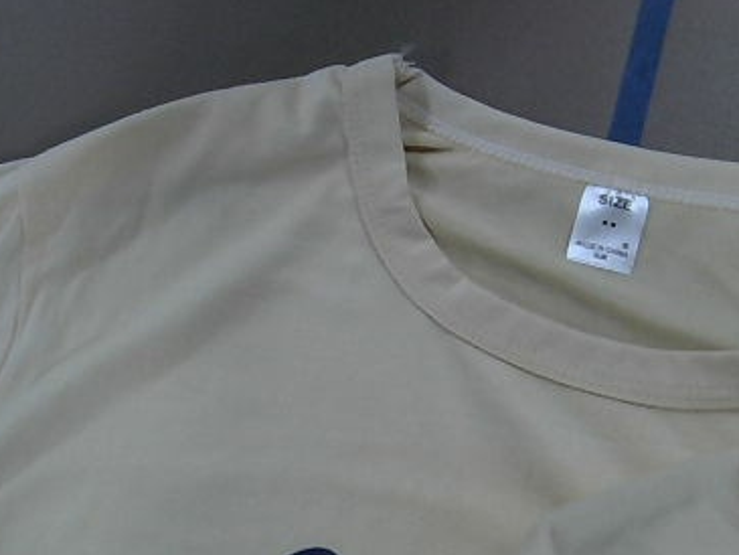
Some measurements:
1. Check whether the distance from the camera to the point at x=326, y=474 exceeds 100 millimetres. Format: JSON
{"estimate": true}
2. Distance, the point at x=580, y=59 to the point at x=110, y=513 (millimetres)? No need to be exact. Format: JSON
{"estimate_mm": 217}
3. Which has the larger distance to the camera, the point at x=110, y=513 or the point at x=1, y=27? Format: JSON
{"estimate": "point at x=1, y=27"}
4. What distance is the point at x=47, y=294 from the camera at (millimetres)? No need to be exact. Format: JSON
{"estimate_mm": 324}
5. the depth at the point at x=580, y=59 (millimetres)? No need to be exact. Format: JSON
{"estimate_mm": 321}
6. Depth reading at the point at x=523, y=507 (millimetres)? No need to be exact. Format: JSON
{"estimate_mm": 288}
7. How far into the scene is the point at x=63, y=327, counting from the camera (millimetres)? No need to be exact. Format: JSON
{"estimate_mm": 320}
